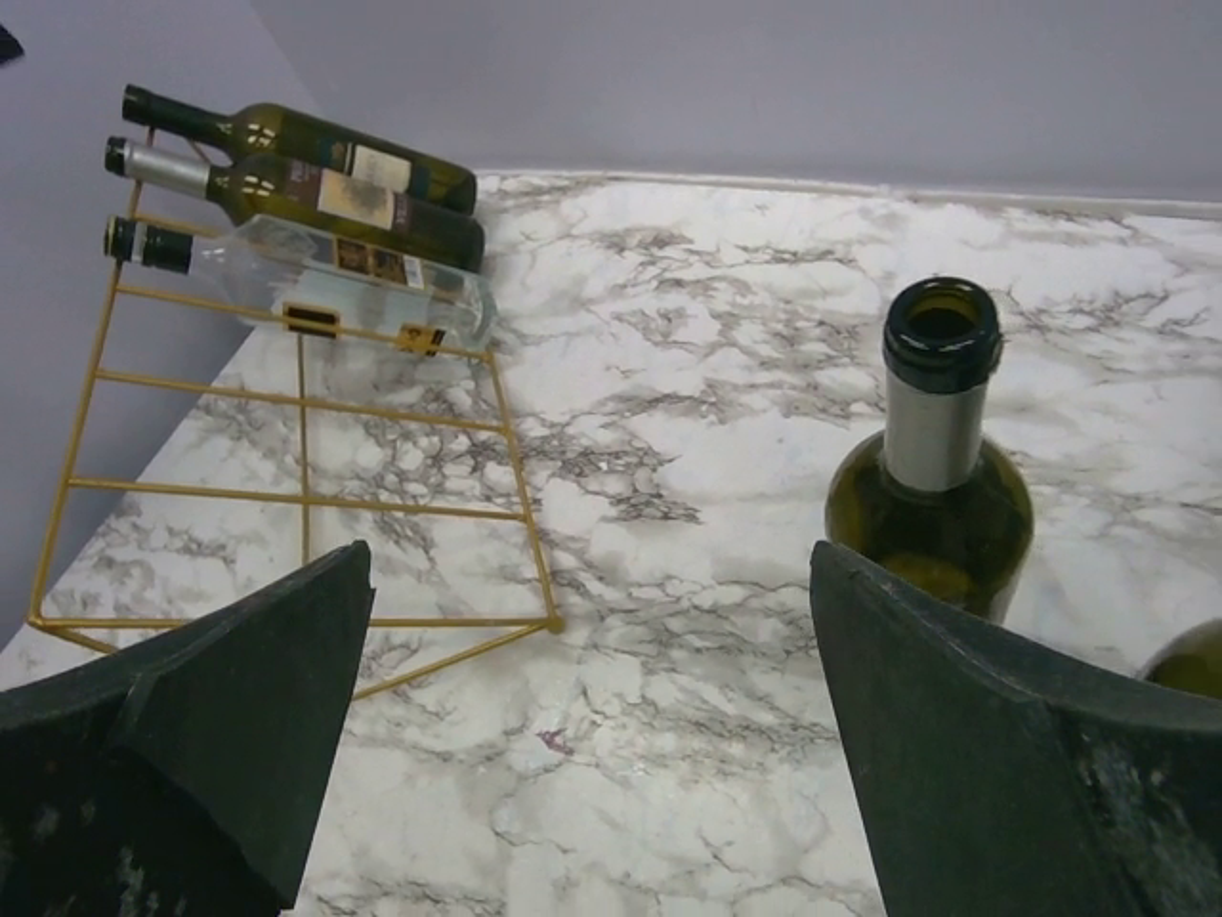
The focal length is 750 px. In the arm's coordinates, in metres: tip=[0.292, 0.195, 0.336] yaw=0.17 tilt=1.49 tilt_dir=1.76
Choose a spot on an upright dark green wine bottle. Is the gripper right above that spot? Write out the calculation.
Upright dark green wine bottle: at (930, 480)
Going straight down, the gripper lands at: (783, 831)
Offset right in the picture ≈ 0.082 m
Offset up in the picture ≈ 0.061 m
Picture right, in the arm's axes = (cos(yaw), sin(yaw)) = (cos(0.17), sin(0.17)) = (0.986, 0.169)
Picture up, in the arm's axes = (-sin(yaw), cos(yaw)) = (-0.169, 0.986)
Move = offset right · picture right + offset up · picture up = 0.082 · (0.986, 0.169) + 0.061 · (-0.169, 0.986) = (0.071, 0.074) m
Goal = tip + move = (0.292, 0.195) + (0.071, 0.074) = (0.363, 0.269) m
Length of the move = √(0.071² + 0.074²) = 0.103 m
Lined up (within 0.02 m)? 0.103 ≥ 0.02, so no
